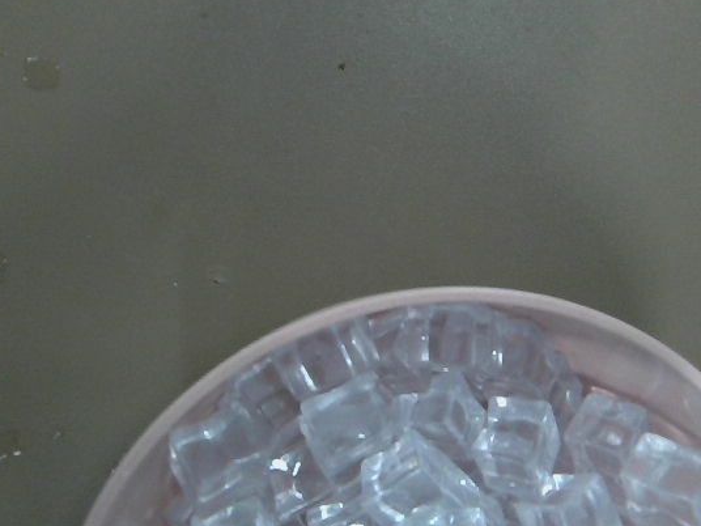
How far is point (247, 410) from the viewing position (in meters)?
0.19

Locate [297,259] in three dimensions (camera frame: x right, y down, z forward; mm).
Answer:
(-21, -1, 242)

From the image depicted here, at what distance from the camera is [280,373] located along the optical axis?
186 mm

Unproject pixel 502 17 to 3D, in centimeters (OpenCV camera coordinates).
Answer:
(5.9, -9.6, 23.8)

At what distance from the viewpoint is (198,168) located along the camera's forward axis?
233mm

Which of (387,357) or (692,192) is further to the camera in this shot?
(692,192)

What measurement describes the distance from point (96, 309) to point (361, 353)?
0.12m

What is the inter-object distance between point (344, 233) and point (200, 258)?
0.191 feet

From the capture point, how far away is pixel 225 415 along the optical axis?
18.5 centimetres

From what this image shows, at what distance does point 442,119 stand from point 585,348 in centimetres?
10.4

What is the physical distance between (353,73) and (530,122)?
73 millimetres

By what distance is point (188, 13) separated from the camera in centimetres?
22.5

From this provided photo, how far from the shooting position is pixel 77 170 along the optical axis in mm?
228

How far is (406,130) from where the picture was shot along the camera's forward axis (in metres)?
0.24

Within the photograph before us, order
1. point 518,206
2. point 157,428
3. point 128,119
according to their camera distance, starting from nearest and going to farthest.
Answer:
point 157,428 → point 128,119 → point 518,206

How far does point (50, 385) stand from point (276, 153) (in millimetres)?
129

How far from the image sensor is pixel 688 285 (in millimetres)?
262

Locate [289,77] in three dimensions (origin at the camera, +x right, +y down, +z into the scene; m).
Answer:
(-0.024, -0.072, 0.232)

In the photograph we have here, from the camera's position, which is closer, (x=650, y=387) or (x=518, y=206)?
(x=650, y=387)

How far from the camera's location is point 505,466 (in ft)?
0.65

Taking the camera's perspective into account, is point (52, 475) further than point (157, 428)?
Yes

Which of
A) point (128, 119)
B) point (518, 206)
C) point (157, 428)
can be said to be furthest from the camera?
point (518, 206)

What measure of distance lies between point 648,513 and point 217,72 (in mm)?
210
